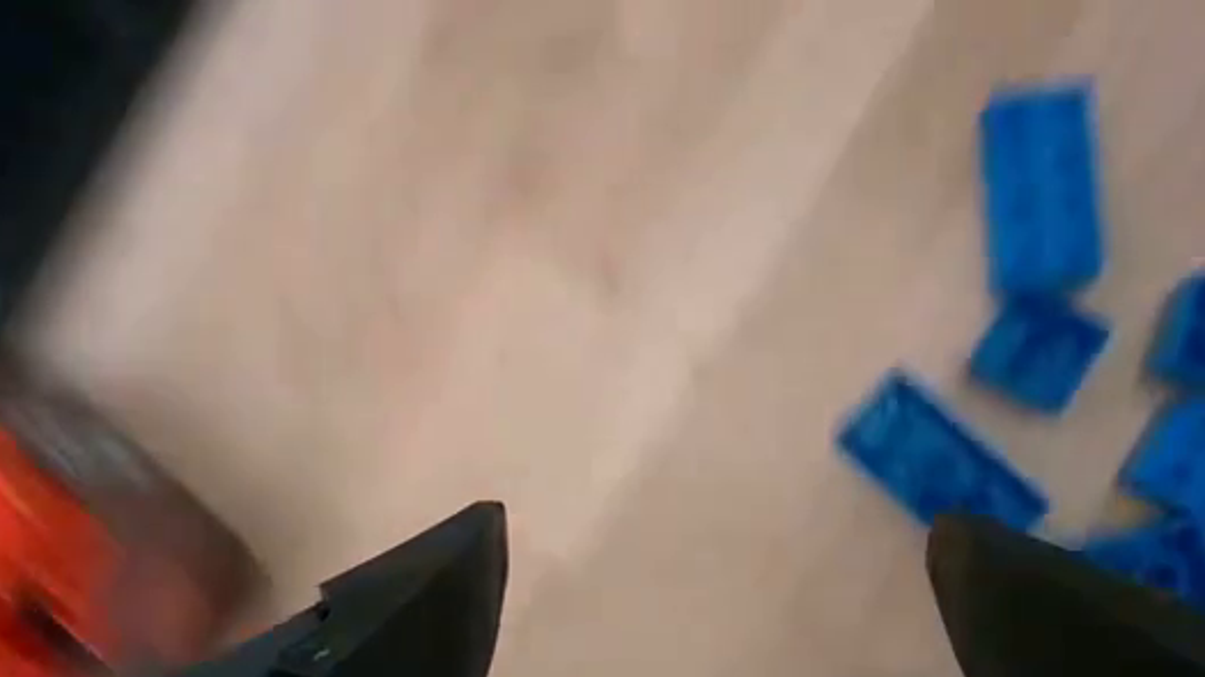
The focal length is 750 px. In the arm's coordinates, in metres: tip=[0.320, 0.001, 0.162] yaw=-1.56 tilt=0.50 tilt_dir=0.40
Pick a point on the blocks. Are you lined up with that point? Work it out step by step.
Blocks: pixel (1192, 462)
Spot straight below the gripper: (768, 520)
Offset right in the picture ~ 0.132 m
Offset up in the picture ~ 0.019 m
Picture right, in the arm's axes = (cos(yaw), sin(yaw)) = (cos(-1.56), sin(-1.56)) = (0.011, -1.000)
Picture up, in the arm's axes = (-sin(yaw), cos(yaw)) = (1.000, 0.011)
Move = offset right * picture right + offset up * picture up = 0.132 * (0.011, -1.000) + 0.019 * (1.000, 0.011) = (0.020, -0.132) m
Target = tip + move = (0.320, 0.001) + (0.020, -0.132) = (0.340, -0.131) m
Distance to move = sqrt(0.020**2 + (-0.132)**2) = 0.134 m
Lined up (within 0.02 m)? 0.134 >= 0.02, so no
